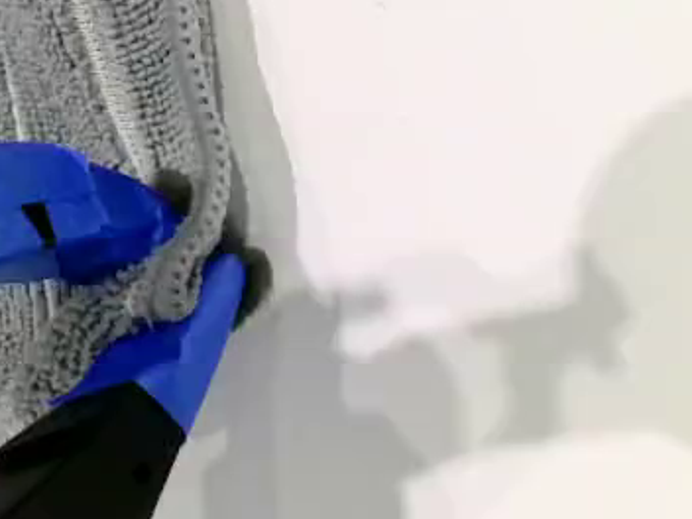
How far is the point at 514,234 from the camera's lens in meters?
0.129

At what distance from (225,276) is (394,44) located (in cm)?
4.4

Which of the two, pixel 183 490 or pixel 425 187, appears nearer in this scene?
pixel 425 187

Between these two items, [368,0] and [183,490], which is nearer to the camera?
[368,0]

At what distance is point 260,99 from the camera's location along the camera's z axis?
0.449ft

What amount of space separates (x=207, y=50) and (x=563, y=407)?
77 mm

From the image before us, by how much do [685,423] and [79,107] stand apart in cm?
10.6

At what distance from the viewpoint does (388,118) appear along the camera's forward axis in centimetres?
13.0

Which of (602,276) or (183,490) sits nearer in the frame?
(602,276)

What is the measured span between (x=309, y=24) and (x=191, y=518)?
0.317ft

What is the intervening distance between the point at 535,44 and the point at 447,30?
1.2cm

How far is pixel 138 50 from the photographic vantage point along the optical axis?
14.1 centimetres

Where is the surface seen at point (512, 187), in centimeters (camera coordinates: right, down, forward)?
(2.3, -1.0, 12.7)

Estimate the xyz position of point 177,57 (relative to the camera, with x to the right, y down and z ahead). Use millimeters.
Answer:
(-27, -32, 140)

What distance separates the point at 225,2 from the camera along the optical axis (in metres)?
0.135

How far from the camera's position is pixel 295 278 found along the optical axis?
145 mm

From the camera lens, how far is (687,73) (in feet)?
0.372

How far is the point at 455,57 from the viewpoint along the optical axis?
4.85 inches

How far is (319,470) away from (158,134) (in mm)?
63

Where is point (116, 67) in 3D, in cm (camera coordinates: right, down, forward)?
(-3.8, -3.2, 14.3)

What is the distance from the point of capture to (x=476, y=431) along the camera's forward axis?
0.464ft
